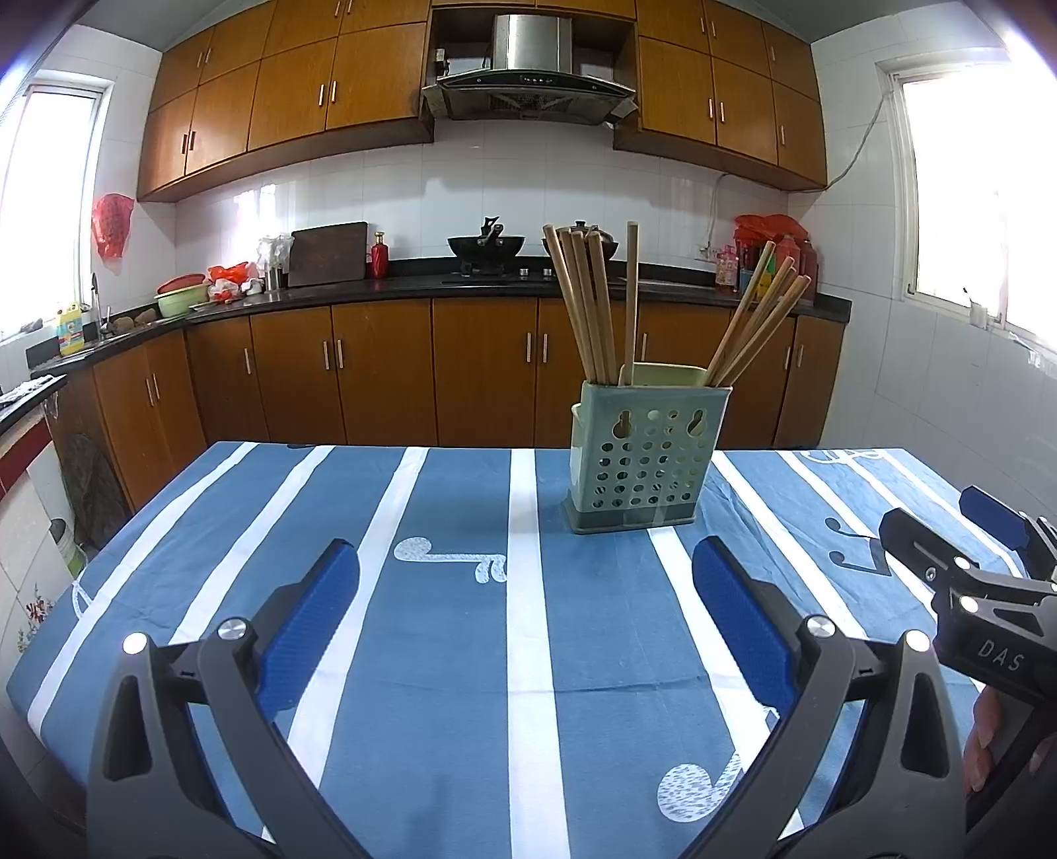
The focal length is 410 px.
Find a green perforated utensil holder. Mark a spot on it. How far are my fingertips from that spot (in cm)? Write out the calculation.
Where the fingertips would meet: pixel (526, 537), depth ≈ 13.1 cm
Green perforated utensil holder: pixel (644, 439), depth ≈ 32.9 cm
Forward = object depth − fingertip depth = 32.9 − 13.1 = 19.8 cm
Right of the fingertips ≈ 9.8 cm
Down from the fingertips ≈ -2.8 cm
Total distance = √(forward² + right² + down²) = √(19.8² + 9.8² + (-2.8)²) = 22.3 cm
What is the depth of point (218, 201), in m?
1.501
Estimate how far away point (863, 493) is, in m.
0.416
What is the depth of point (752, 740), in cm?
16.3
